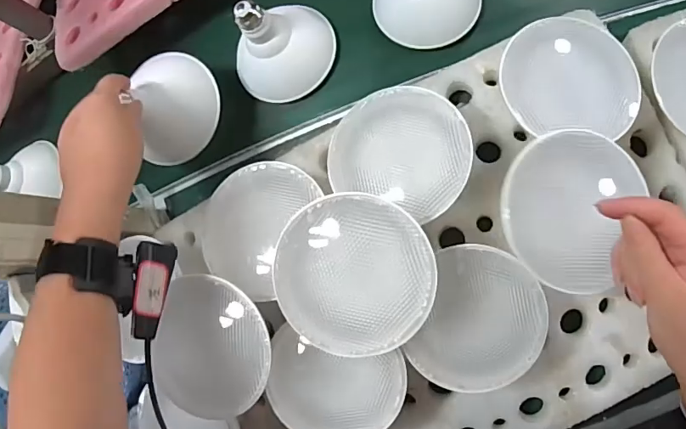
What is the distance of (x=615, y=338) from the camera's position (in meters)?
0.436

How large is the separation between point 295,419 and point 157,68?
35.7 centimetres

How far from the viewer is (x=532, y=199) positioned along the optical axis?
35.5cm

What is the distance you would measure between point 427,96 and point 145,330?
0.283 m

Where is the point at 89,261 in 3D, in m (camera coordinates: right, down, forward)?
(-0.163, 0.028, 0.306)

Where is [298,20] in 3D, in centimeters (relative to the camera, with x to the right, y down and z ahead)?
(-5.0, -20.3, 52.1)

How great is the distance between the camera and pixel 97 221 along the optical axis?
321 millimetres

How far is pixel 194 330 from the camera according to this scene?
42.1cm

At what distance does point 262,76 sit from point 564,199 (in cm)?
32.8

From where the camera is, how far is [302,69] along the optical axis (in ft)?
1.730

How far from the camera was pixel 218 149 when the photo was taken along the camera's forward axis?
0.583 m

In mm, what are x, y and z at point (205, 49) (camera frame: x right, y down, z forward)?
(-165, -195, 581)

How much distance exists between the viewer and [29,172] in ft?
1.957

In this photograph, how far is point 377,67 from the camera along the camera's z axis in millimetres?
543

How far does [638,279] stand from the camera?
0.281 meters
